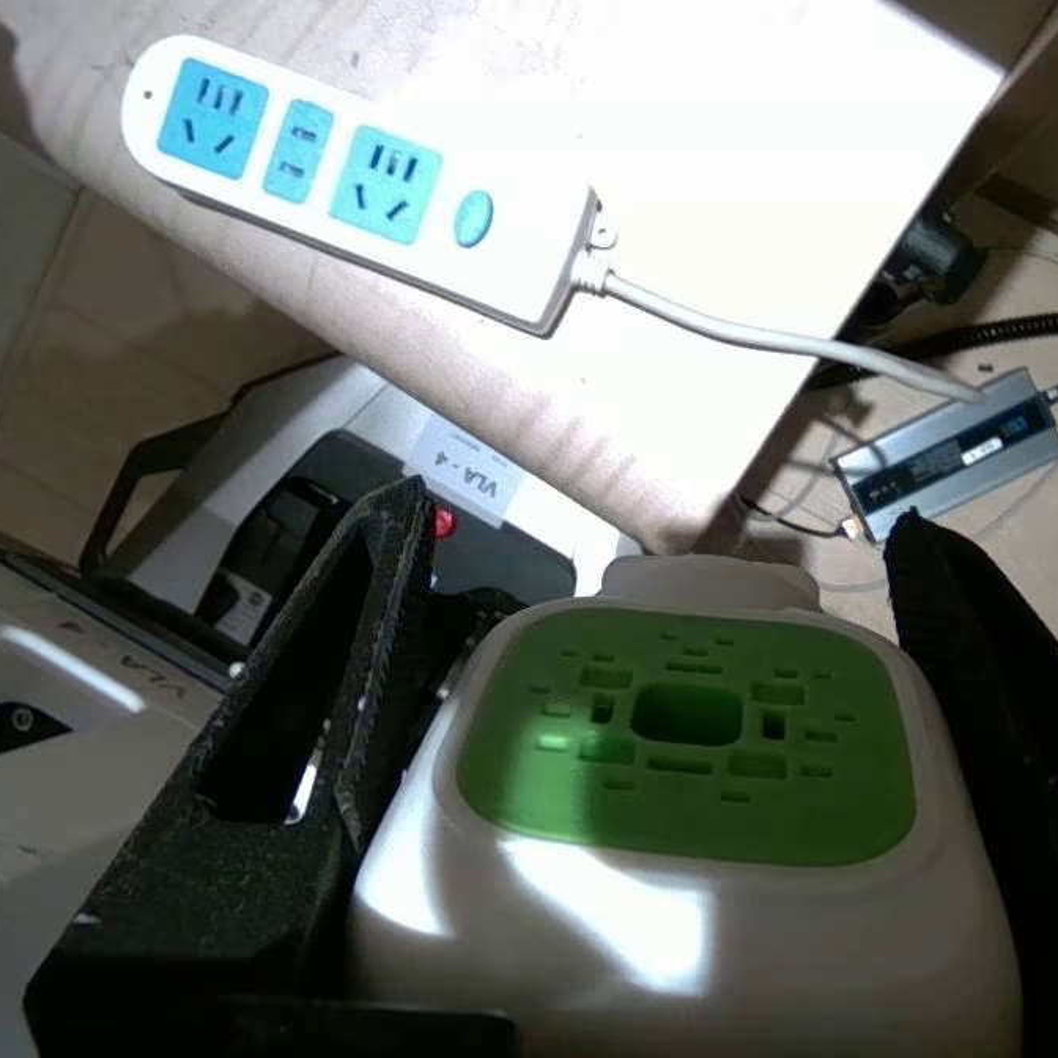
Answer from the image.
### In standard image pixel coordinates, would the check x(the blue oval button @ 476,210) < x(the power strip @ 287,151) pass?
no

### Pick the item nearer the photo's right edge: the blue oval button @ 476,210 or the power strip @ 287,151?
the blue oval button

